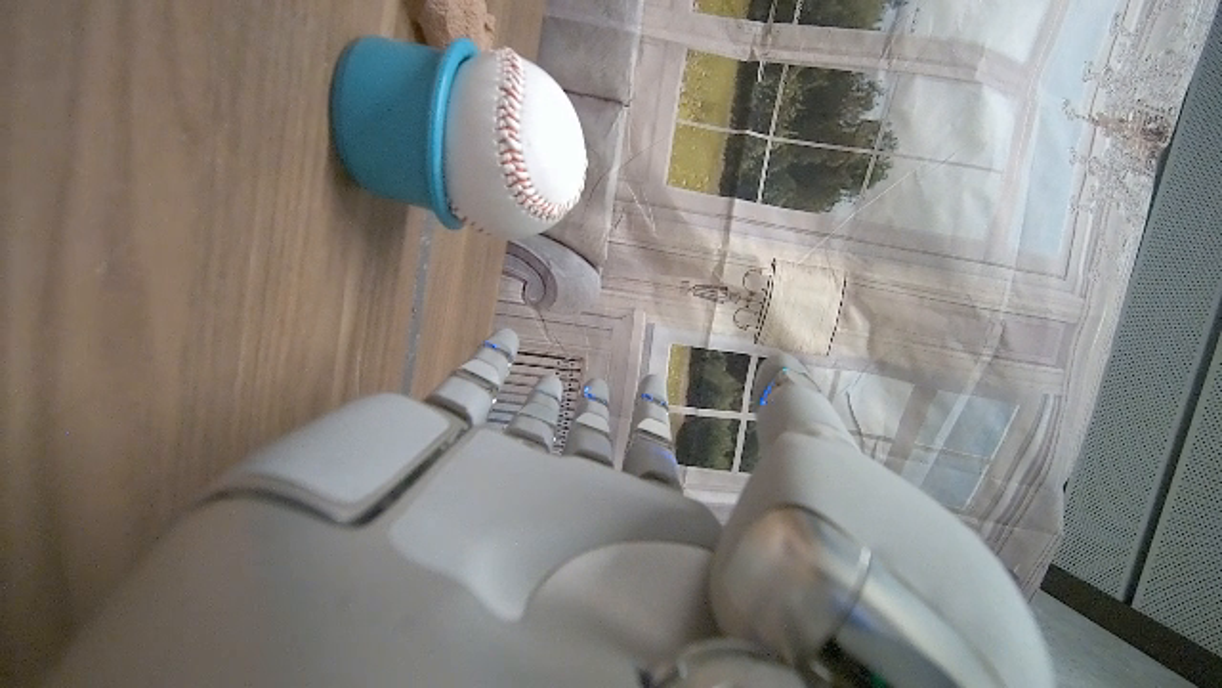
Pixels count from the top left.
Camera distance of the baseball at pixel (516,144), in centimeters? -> 16.6cm
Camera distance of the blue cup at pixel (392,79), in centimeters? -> 16.4cm
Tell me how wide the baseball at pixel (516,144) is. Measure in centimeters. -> 5.8cm
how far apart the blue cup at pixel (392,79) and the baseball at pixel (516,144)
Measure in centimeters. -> 5.3cm
